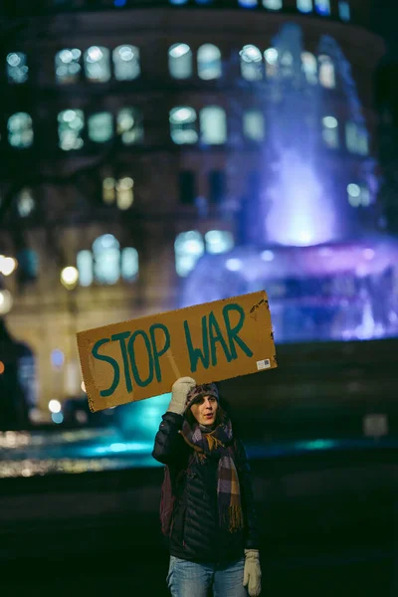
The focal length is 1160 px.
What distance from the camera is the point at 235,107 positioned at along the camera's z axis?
59125 millimetres

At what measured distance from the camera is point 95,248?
57938mm

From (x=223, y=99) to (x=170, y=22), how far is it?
16.0ft

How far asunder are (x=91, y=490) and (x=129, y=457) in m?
5.38

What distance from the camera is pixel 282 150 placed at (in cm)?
5981

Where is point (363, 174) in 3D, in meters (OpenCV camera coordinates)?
(8.92, -6.71, 62.97)

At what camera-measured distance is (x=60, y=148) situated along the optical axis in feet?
190

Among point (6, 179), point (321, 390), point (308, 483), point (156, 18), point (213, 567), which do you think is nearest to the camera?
point (213, 567)

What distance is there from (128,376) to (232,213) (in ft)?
172

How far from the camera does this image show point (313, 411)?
1848 centimetres

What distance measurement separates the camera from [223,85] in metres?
59.2

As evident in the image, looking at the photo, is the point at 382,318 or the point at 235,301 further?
the point at 382,318

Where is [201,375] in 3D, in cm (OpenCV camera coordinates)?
(1, 37, 556)

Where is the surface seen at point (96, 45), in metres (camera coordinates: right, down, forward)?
(-5.26, -12.92, 59.31)

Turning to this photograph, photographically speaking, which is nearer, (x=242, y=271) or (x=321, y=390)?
(x=321, y=390)

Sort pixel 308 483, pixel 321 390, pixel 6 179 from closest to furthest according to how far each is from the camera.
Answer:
pixel 308 483 < pixel 321 390 < pixel 6 179

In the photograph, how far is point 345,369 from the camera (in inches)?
742

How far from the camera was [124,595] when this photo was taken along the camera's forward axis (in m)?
8.42

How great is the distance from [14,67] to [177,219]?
31.1 m

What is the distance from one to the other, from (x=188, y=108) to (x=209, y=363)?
54.8 meters

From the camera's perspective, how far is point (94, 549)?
34.7 feet

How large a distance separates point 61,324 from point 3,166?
31062 millimetres

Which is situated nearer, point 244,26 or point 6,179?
point 6,179
